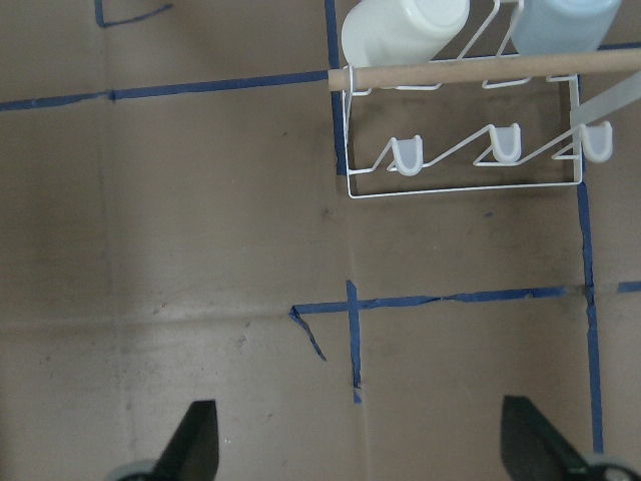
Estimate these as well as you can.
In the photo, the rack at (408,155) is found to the right of the gripper.
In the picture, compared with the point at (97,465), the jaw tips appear higher.
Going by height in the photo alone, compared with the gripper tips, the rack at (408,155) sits higher.
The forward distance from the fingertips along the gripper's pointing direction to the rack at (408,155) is 16.7 centimeters.
